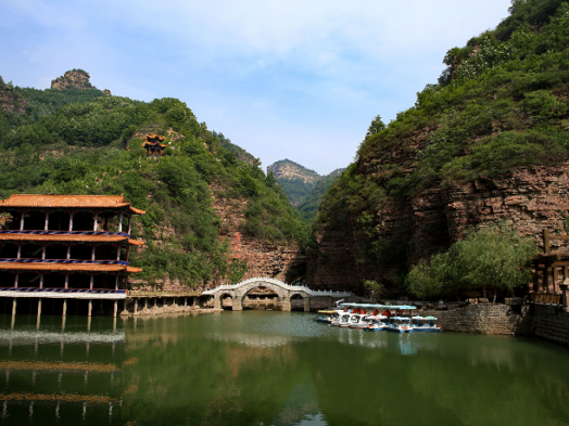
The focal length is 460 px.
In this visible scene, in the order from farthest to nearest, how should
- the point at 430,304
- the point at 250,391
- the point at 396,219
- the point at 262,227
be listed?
the point at 262,227 → the point at 396,219 → the point at 430,304 → the point at 250,391

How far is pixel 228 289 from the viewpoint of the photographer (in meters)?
51.8

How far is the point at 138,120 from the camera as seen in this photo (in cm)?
7428

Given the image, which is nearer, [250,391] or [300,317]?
[250,391]

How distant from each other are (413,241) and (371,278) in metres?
7.47

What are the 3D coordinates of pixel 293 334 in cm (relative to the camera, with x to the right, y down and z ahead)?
(61, 803, 3023)

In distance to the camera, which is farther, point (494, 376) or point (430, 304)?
point (430, 304)

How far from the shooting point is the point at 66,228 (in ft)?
135

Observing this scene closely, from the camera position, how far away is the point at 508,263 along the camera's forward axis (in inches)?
1053

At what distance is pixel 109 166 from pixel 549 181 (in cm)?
4562

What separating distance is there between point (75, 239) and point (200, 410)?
2837 cm

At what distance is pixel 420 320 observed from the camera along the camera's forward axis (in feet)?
102

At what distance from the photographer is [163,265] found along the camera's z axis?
46.7 metres

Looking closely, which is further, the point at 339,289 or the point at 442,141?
the point at 339,289

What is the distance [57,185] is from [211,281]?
20139mm

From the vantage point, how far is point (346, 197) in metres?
49.5

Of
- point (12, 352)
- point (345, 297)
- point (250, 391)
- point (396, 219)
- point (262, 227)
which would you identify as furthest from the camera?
point (262, 227)

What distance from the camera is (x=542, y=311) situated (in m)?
25.6

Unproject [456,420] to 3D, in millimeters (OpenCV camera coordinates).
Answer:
(4886, 5891, 13067)

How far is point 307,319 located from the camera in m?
41.8

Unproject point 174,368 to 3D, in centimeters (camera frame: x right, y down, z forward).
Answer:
(-457, 644, 1895)

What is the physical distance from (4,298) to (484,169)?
39.7 m

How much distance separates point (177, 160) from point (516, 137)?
39656 mm
